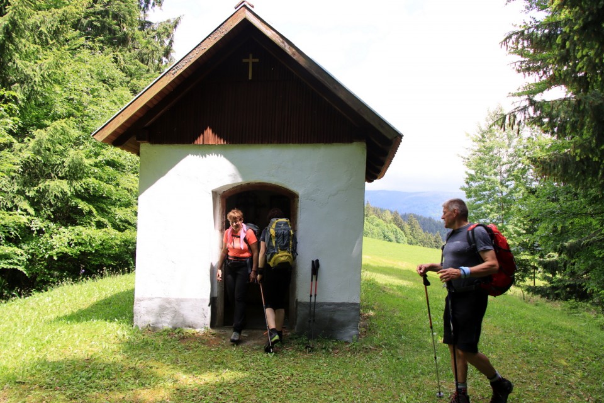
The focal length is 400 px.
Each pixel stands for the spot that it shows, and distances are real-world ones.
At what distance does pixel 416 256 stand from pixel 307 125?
3278cm

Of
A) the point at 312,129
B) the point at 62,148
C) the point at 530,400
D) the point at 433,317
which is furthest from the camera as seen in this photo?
the point at 62,148

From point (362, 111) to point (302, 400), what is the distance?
4.07 m

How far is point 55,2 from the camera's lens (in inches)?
537

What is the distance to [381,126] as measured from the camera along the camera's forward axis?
614 cm

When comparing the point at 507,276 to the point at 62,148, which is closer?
the point at 507,276

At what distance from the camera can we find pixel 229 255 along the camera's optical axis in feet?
21.0

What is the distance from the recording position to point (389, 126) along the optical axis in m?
6.09

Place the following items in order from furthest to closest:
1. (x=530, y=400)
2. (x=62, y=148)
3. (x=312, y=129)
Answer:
1. (x=62, y=148)
2. (x=312, y=129)
3. (x=530, y=400)

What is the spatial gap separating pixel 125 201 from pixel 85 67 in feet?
16.7

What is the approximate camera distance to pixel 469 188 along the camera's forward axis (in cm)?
3150

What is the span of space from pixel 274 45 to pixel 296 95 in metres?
0.90

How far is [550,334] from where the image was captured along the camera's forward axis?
26.9 ft

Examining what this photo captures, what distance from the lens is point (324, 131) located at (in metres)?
6.72

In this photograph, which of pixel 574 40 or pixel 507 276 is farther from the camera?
pixel 574 40

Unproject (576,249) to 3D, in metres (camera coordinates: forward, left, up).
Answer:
(8.61, -5.86, -1.01)

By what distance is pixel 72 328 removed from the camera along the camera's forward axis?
6766 millimetres

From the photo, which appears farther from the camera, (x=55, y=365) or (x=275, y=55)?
(x=275, y=55)

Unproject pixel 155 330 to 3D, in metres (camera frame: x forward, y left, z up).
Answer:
(6.76, 2.46, -2.16)

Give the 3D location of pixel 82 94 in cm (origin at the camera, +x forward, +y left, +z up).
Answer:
(1457, 793, 385)

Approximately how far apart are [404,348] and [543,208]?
4.58 m

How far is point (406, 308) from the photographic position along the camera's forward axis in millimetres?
9914

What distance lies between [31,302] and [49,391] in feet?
20.3
